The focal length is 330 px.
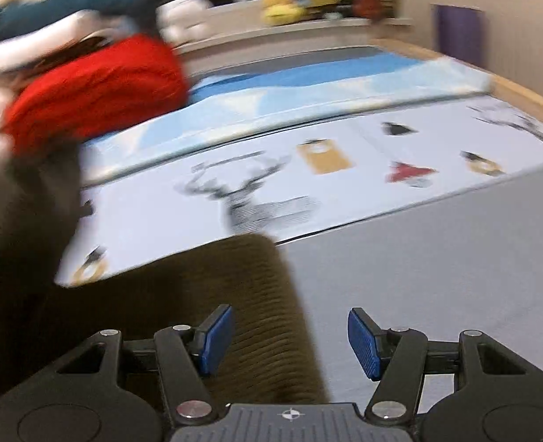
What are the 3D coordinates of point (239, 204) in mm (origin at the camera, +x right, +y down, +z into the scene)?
(-46, -24, 478)

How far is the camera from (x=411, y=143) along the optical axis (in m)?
0.538

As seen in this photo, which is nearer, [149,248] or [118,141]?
[149,248]

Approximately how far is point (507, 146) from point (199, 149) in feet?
1.974

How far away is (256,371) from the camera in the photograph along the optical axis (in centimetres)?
23.9

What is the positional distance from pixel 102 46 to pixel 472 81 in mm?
1059

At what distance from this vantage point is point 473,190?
0.412 m

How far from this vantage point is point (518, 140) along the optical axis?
19.74 inches

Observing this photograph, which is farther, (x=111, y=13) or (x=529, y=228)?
(x=111, y=13)

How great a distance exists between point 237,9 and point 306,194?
6.209 ft

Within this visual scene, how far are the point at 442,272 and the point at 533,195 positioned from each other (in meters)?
0.233

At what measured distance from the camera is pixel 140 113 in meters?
0.833

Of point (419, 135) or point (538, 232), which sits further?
point (419, 135)

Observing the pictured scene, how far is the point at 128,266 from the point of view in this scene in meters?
0.415

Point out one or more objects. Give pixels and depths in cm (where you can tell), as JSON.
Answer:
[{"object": "pants", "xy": [17, 222]}, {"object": "printed cover", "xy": [340, 160], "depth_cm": 52.4}]

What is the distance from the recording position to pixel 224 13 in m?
1.787

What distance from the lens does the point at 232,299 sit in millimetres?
293

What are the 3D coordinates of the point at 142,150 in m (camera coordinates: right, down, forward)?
(-0.291, -0.160, 0.700)
